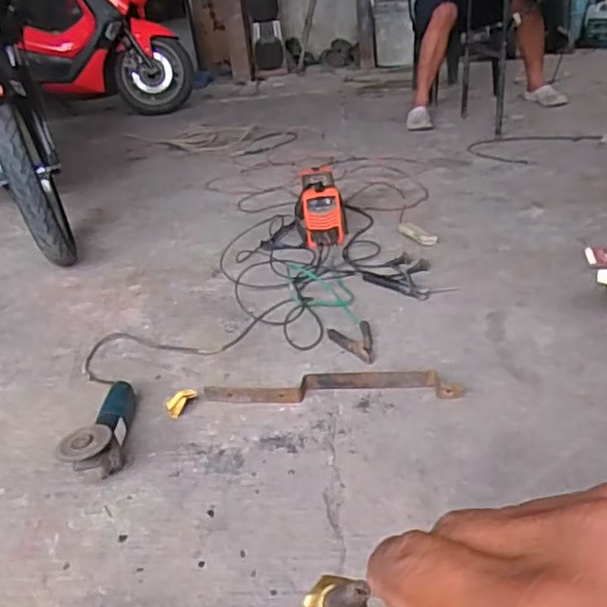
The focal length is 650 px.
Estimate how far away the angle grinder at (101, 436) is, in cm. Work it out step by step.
Edge pixels: (132, 386), (64, 462)
Real size ~ 19.2 cm
Apparent size = sqrt((132 - 64)**2 + (462 - 386)**2) = 102 px
Depth = focal length * real size / apparent size = 650 * 19.2 / 102 = 122.4 cm
